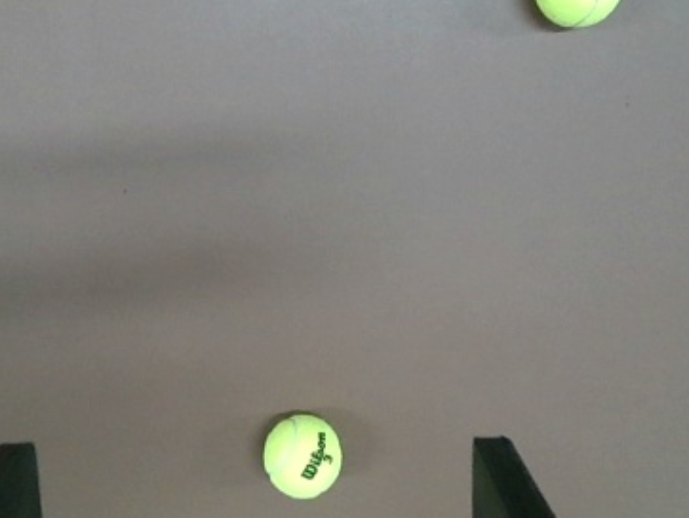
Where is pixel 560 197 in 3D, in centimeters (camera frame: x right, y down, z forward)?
(18.7, -5.5, 64.8)

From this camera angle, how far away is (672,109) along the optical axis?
24.95 inches

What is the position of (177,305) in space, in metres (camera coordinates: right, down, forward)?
(-0.146, 0.040, 0.645)

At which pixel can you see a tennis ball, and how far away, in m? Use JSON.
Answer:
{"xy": [301, 456], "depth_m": 0.638}

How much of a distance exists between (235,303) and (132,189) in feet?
0.437

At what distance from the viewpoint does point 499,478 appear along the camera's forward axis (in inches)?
5.39

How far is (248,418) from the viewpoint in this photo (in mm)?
683

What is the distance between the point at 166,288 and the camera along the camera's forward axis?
640 mm

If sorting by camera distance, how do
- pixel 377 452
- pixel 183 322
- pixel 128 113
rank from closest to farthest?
1. pixel 128 113
2. pixel 183 322
3. pixel 377 452

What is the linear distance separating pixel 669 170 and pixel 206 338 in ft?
1.412

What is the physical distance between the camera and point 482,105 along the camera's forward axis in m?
0.617

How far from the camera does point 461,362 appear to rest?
68.6 cm

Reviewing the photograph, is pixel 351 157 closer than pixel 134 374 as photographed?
Yes

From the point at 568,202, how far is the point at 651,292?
0.118 metres

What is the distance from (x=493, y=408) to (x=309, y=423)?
175 millimetres

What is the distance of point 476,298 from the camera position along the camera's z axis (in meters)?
0.669

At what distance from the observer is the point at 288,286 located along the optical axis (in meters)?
0.650

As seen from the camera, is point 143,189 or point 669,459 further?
point 669,459
